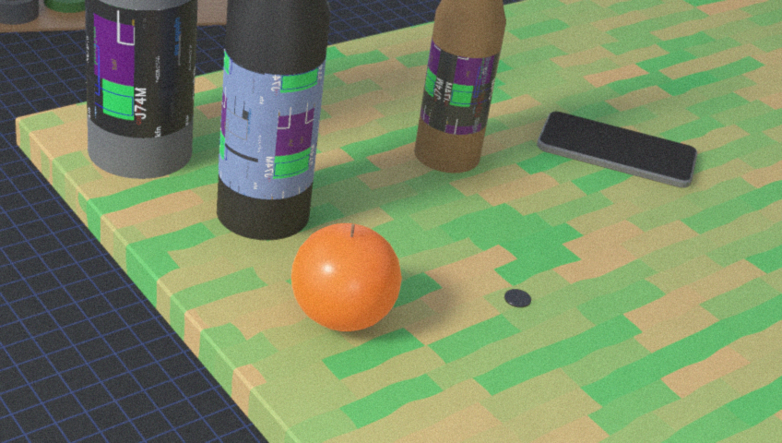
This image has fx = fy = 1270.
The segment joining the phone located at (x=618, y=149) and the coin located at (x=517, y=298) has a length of twenty-six centimetres.
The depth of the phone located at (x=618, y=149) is one hundred eighteen centimetres.
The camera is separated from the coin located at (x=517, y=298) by ninety-nine centimetres.
